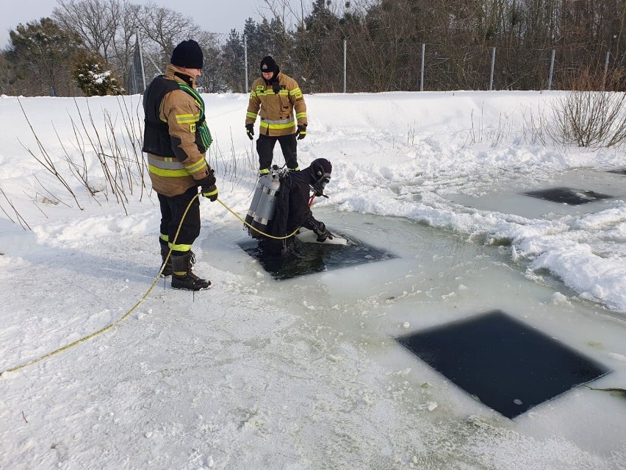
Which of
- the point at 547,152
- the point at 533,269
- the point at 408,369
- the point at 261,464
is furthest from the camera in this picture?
the point at 547,152

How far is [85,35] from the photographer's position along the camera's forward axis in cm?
3328

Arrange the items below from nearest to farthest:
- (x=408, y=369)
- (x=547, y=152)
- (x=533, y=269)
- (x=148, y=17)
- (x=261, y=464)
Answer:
(x=261, y=464)
(x=408, y=369)
(x=533, y=269)
(x=547, y=152)
(x=148, y=17)

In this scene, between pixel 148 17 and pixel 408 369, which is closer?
pixel 408 369

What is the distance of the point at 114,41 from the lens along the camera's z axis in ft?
111

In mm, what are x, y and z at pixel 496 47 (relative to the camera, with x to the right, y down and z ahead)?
(7140, -7297, 17562)

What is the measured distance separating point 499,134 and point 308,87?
9364mm

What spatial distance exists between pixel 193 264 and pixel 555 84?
17898 mm

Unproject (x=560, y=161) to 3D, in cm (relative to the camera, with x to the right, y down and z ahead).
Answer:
(461, -136, 838)

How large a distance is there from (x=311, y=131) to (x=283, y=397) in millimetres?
7959

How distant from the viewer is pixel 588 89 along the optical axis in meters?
9.20

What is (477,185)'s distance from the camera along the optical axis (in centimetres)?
680

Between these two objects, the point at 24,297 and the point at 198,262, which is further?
the point at 198,262

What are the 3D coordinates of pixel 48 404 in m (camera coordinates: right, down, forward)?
(-1.33, 0.85, 2.26)

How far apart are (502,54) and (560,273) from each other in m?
16.4

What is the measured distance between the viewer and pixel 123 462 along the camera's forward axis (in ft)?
6.31

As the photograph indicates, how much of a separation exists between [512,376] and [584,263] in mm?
1740

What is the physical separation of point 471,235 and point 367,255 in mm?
1219

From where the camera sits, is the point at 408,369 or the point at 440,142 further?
the point at 440,142

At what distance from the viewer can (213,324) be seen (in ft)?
10.0

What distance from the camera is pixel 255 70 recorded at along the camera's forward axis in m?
29.1

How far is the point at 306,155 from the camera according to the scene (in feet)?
26.5

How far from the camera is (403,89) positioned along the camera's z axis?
17.3 m
